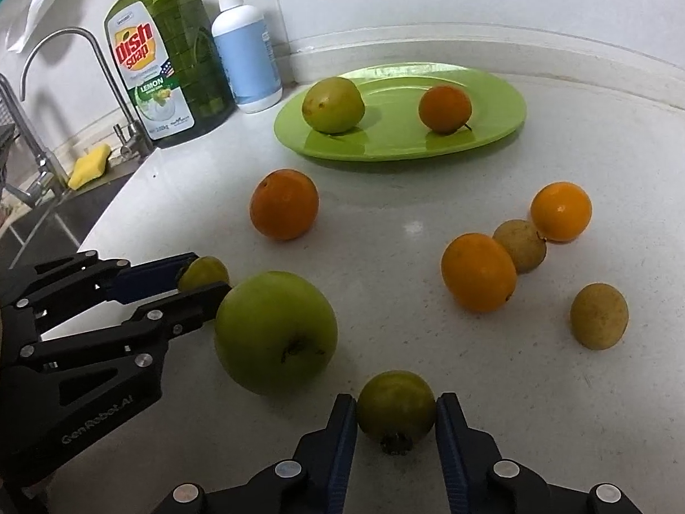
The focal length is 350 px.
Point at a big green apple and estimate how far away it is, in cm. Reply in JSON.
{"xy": [274, 338], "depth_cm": 11.4}
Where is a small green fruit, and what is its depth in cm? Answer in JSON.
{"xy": [205, 272], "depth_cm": 15.6}
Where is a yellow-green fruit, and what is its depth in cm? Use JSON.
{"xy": [333, 105], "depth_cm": 22.7}
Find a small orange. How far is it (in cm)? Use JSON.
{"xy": [445, 108], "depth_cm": 21.8}
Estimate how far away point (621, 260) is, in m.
0.167
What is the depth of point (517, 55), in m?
0.319
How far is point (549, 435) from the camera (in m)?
0.122
